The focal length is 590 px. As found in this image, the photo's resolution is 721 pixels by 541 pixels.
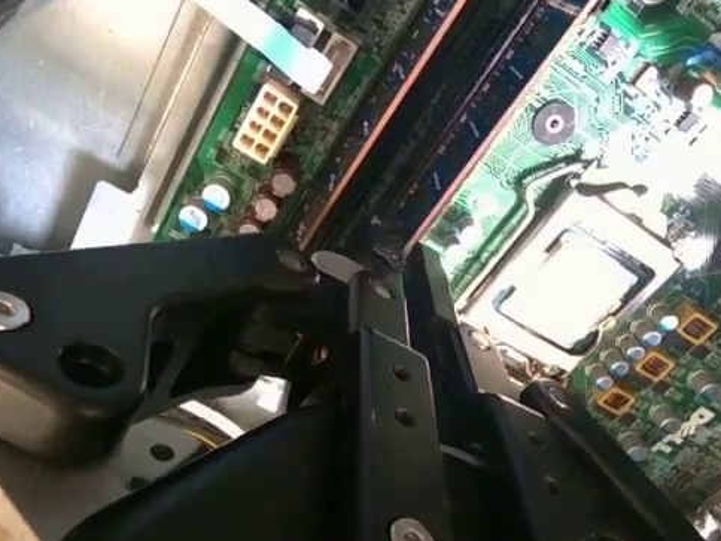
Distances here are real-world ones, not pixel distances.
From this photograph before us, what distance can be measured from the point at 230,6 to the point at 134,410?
0.10 meters

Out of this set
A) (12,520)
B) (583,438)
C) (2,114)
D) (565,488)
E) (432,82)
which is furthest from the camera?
(2,114)

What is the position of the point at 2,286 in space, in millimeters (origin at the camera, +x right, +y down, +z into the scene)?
(-44, 2, 72)

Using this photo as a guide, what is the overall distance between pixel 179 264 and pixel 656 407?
190 millimetres

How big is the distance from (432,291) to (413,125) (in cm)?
4.7

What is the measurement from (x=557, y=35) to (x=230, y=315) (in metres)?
0.09

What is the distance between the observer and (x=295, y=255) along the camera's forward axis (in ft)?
0.37

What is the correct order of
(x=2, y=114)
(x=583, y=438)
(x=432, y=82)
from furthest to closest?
(x=2, y=114), (x=432, y=82), (x=583, y=438)

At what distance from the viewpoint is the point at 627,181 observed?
0.563ft

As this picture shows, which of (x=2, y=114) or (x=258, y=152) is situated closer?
(x=258, y=152)

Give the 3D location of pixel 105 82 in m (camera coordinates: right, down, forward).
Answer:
(-0.075, -0.055, 0.176)

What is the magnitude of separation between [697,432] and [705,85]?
0.452ft

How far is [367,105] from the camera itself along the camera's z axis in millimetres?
153

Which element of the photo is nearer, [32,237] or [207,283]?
[207,283]

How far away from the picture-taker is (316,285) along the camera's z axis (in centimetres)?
11.2

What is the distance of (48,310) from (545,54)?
10.9 cm

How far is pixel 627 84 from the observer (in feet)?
0.52

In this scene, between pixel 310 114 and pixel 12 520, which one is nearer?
pixel 12 520

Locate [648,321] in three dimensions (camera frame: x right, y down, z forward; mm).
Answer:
(95, 17, 192)

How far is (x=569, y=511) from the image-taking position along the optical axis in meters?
0.08

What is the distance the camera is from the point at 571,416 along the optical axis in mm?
111

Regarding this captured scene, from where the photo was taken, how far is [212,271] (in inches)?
3.79

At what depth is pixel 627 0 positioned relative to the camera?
0.492 ft
